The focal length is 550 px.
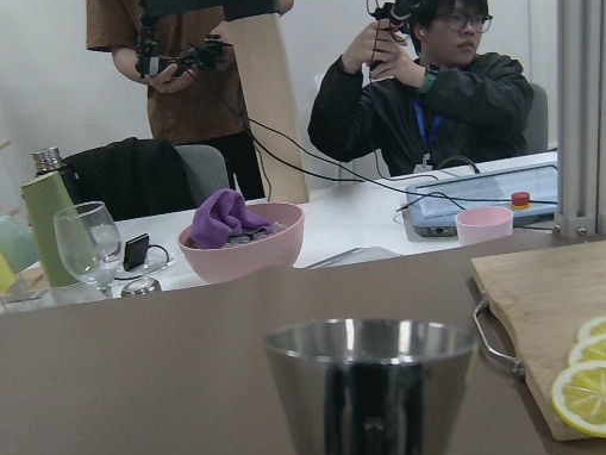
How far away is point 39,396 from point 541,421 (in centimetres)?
41.0

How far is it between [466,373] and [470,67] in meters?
1.500

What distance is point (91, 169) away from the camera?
4.664ft

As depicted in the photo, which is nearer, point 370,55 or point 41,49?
point 370,55

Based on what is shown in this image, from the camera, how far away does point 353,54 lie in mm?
1214

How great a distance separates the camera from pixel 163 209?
1.442m

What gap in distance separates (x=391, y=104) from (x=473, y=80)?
8.83 inches

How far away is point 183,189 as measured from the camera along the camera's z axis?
1.463 meters

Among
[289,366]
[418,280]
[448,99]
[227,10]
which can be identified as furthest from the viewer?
[448,99]

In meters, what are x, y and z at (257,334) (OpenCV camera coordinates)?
(-0.042, 0.100, 0.516)

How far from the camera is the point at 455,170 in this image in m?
1.282

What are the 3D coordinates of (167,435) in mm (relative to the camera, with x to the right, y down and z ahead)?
(-99, 152, 404)

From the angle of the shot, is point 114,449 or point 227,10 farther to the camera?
point 227,10

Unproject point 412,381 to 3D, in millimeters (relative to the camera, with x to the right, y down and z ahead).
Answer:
(22, 32, 112)

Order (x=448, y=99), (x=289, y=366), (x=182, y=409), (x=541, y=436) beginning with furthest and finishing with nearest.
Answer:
(x=448, y=99), (x=182, y=409), (x=541, y=436), (x=289, y=366)

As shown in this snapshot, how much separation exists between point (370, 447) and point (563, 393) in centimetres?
26.4

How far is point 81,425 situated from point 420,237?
0.639 metres

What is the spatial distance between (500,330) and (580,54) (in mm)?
272

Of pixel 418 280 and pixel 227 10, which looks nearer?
pixel 418 280

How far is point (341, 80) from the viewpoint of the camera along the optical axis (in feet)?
4.137

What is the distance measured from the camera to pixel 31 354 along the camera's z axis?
56.6cm

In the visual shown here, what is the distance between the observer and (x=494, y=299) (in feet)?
1.511

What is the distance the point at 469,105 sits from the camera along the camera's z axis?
4.446 feet
